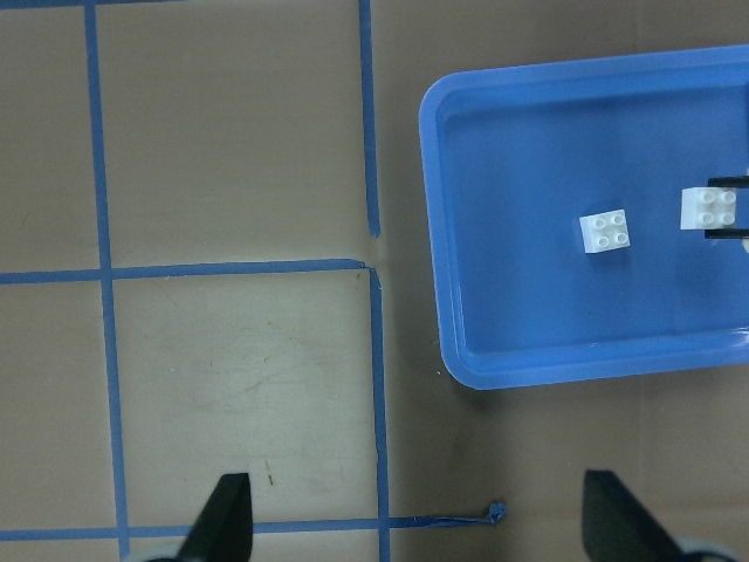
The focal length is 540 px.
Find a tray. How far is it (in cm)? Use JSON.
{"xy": [531, 149], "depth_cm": 48.1}
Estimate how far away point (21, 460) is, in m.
0.50
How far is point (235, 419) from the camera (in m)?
0.50
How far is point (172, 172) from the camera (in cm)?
48.4
